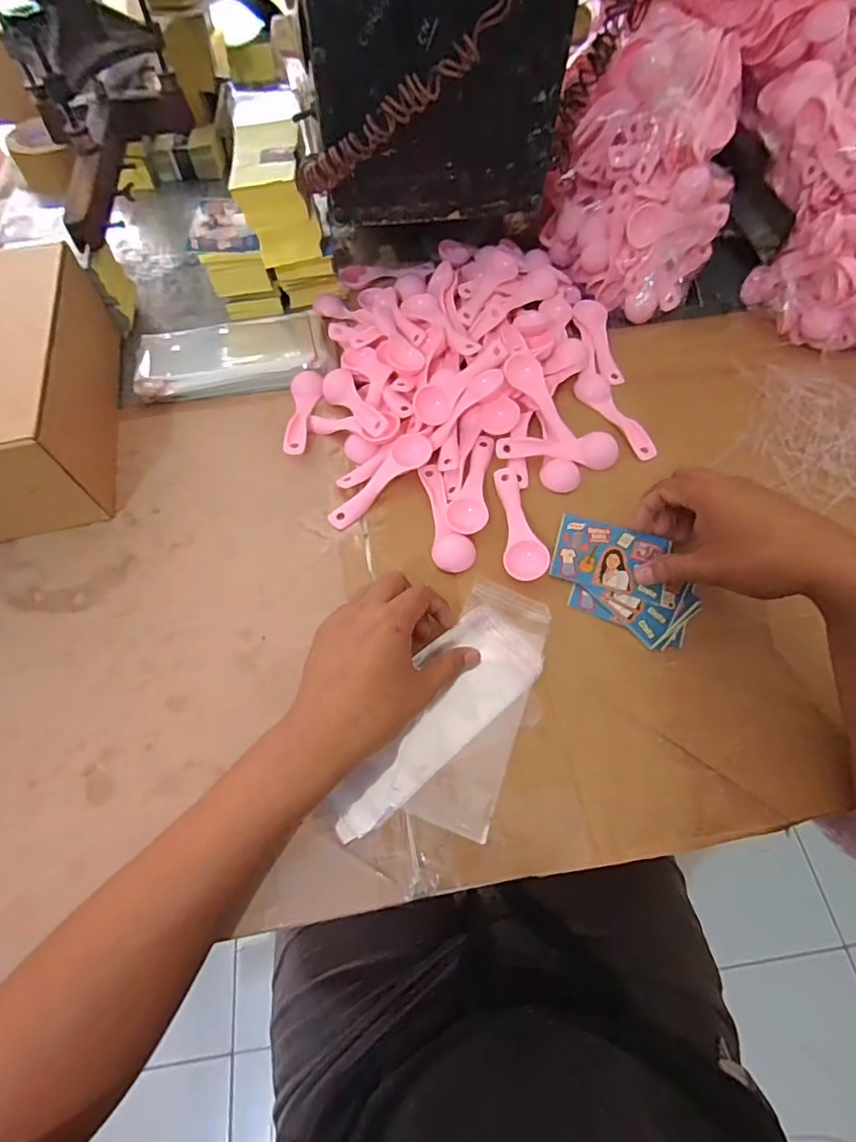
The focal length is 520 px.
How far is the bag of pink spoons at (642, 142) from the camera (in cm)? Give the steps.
Opposite edges: (728, 31), (598, 302)
Actual span across the view ≈ 29.5 cm
Span in pixels = √((728 − 598)² + (302 − 31)²) = 301 px
Depth = focal length × actual span ÷ span in pixels = 520 × 29.5 ÷ 301 = 51.0 cm
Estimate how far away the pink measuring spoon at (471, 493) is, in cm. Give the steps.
Opposite edges: (493, 441), (455, 531)
Actual span across the view ≈ 8.6 cm
Span in pixels = √((493 − 455)² + (531 − 441)²) = 98 px
Depth = focal length × actual span ÷ span in pixels = 520 × 8.6 ÷ 98 = 45.6 cm
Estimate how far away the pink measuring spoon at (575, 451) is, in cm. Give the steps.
Opposite edges: (496, 451), (619, 451)
Actual span across the view ≈ 11.3 cm
Span in pixels = 619 − 496 = 123 px
Depth = focal length × actual span ÷ span in pixels = 520 × 11.3 ÷ 123 = 47.8 cm
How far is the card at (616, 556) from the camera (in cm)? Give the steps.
Opposite edges: (560, 523), (669, 550)
Actual span across the view ≈ 9.4 cm
Span in pixels = √((669 − 560)² + (550 − 523)²) = 112 px
Depth = focal length × actual span ÷ span in pixels = 520 × 9.4 ÷ 112 = 43.6 cm
